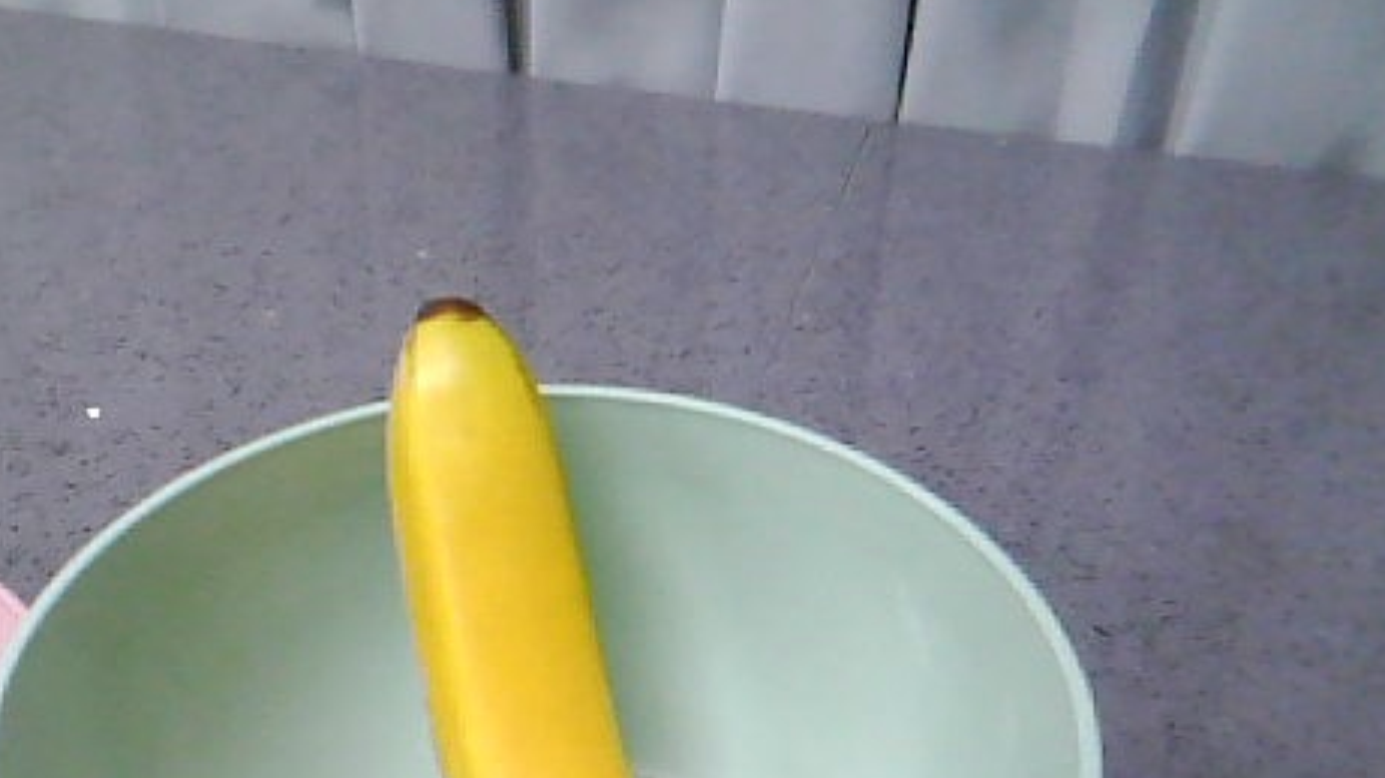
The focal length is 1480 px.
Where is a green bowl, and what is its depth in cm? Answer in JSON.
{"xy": [854, 701], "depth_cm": 33.4}
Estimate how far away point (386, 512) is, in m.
0.347
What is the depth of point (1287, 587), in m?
0.446
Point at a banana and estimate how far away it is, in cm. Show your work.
Position in the image: (533, 761)
Endpoints: (420, 643), (590, 606)
Apparent span = sqrt((590 - 420)^2 + (643 - 606)^2) = 174 px
Real span: about 3.6 cm
Depth = focal length * real span / apparent span = 1480 * 3.6 / 174 = 30.6 cm
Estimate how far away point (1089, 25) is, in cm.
67.2
